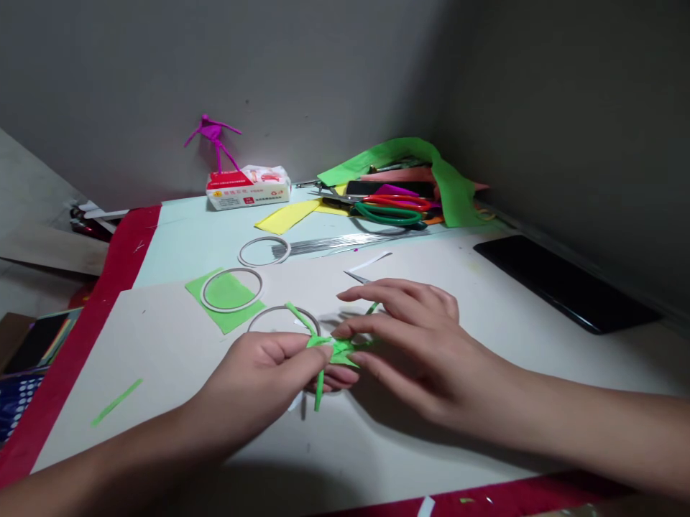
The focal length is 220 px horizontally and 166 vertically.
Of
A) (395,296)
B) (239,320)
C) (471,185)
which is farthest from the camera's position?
(471,185)

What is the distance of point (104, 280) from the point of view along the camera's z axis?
285 millimetres

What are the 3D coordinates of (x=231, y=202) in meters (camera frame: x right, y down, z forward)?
(-0.239, -0.155, 0.426)

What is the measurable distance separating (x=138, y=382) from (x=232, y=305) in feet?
0.433

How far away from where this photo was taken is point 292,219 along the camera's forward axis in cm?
41.5

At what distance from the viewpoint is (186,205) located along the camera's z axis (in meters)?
0.433

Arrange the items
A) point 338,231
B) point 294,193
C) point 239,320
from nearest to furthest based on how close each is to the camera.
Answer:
point 239,320, point 338,231, point 294,193

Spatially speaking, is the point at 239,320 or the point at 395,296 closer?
the point at 395,296

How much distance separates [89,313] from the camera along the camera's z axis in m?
0.240

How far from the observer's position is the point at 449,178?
43.5 cm

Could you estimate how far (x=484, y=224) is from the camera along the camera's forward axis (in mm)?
412

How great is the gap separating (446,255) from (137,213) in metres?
0.631

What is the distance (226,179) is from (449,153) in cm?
44.8

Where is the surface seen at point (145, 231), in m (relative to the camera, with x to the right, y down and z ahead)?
(-0.402, -0.074, 0.374)

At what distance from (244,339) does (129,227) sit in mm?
479

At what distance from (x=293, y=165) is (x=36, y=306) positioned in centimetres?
162.5

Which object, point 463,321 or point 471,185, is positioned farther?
point 471,185

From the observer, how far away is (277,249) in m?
0.351

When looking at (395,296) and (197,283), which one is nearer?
(395,296)

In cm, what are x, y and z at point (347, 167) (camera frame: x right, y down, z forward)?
(0.0, -27.2, 51.7)

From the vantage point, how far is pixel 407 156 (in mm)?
544

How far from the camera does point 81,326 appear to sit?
0.223 meters

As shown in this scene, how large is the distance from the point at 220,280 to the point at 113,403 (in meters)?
0.190
